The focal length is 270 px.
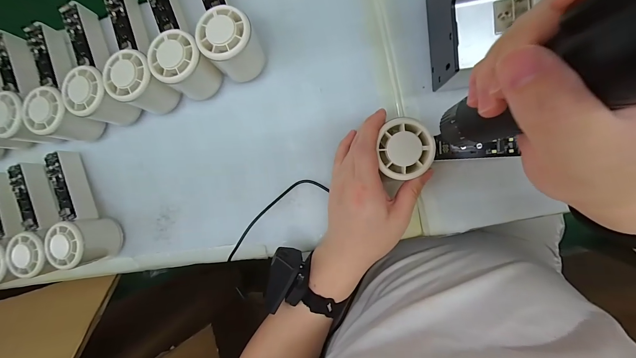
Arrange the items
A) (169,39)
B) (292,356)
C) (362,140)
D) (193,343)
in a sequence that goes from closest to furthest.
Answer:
(362,140) → (169,39) → (292,356) → (193,343)

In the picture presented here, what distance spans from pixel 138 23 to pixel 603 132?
43.3 centimetres

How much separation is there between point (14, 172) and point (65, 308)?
0.349 m

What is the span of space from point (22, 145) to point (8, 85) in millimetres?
78

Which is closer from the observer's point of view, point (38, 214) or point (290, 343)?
point (290, 343)

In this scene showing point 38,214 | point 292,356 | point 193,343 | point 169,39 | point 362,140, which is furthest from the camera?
point 193,343

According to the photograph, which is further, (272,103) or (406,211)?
(272,103)

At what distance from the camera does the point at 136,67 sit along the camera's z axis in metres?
0.286

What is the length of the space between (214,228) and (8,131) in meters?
0.268

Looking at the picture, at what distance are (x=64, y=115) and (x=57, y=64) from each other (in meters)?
0.088

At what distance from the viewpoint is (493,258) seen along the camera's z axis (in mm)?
291

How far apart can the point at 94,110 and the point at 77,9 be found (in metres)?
0.133

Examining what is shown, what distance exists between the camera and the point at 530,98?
0.101m

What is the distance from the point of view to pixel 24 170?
0.355 m

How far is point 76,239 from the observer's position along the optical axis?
0.313 metres

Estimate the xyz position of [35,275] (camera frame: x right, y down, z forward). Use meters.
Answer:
(-0.347, 0.119, 0.332)

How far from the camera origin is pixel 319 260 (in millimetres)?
294

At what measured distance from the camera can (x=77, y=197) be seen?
1.141 ft

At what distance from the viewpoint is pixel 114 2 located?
31.6 cm

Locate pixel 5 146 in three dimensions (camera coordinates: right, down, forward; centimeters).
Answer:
(-41.1, -4.3, 35.5)

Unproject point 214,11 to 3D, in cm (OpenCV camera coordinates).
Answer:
(-10.4, -17.0, 27.2)

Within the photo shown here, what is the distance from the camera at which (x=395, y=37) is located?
292 mm

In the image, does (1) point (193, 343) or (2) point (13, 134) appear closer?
(2) point (13, 134)
